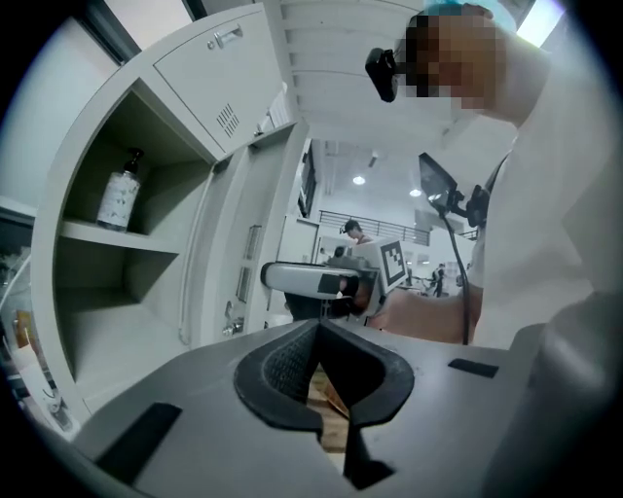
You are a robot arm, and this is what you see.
Which of these two is further from the camera: the spot at (x=342, y=271), the spot at (x=221, y=145)? -> spot at (x=221, y=145)
Between the spot at (x=353, y=346) and the spot at (x=217, y=142), which is further from where the shot was taken? -> spot at (x=217, y=142)
For this image, determine the depth of the spot at (x=352, y=299). Answer in cm. -> 17.2
What's the distance from my viewpoint to the spot at (x=351, y=282)? Answer in cm. -> 16.6
What's the camera depth reading for the spot at (x=300, y=364)? Answer in cm. -> 7.7
